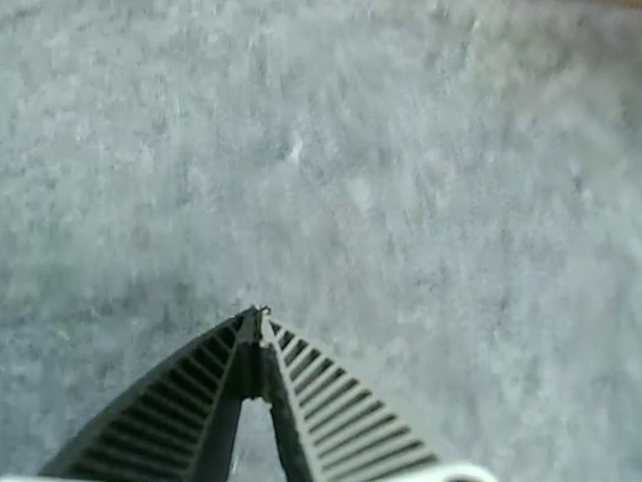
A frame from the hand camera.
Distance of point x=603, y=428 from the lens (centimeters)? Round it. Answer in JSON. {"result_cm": 15}
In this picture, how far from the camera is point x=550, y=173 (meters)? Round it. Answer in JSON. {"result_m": 0.16}
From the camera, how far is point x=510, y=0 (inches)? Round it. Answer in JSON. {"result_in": 7}
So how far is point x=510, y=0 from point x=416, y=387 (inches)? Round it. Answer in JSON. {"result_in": 5}
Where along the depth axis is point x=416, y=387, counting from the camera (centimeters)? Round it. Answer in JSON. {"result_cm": 15}
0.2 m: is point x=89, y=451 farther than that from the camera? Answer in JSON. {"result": false}
